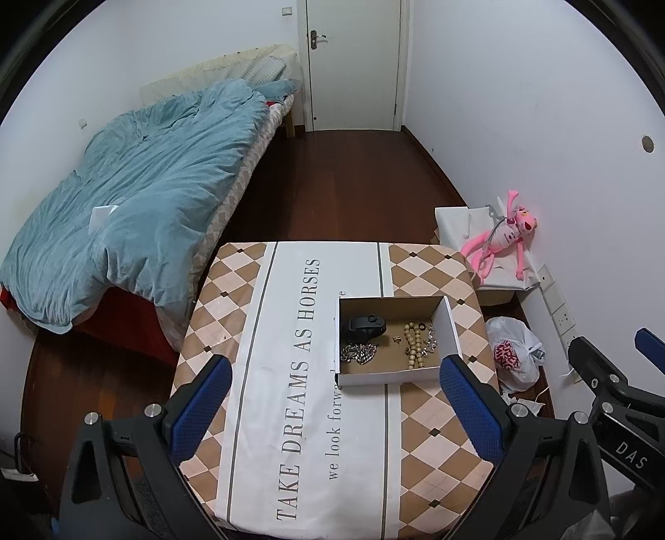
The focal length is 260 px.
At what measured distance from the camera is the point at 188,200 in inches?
19.98

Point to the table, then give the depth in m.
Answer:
(432,432), 0.320 m

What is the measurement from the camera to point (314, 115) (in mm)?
2050

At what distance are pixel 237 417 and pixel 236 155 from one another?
2.526 feet

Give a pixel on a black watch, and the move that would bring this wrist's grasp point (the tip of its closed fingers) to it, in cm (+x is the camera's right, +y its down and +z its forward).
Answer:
(366, 326), offset (4.8, 3.2, 24.8)

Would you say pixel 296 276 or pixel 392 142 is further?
pixel 392 142

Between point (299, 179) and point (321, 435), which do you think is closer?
point (321, 435)

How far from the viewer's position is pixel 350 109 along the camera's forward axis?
6.575ft

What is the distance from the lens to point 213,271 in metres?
0.518

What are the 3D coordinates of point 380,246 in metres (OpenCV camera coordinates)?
(0.103, -0.080, 0.556)

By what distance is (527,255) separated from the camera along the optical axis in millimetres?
782

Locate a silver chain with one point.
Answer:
(358,353)

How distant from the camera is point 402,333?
0.425 meters

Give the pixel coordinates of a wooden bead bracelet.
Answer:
[412,344]

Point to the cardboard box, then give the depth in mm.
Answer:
(398,376), 333 mm

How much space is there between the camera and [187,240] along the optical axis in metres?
0.485

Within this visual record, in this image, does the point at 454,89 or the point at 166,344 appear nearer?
the point at 166,344

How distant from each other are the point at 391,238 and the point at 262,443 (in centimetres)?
109.3

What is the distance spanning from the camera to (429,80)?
1338 mm

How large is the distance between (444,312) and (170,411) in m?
0.392

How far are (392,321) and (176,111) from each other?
1.937 metres

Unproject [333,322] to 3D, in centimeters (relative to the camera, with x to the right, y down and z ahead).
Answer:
(-0.3, 7.0, 44.4)
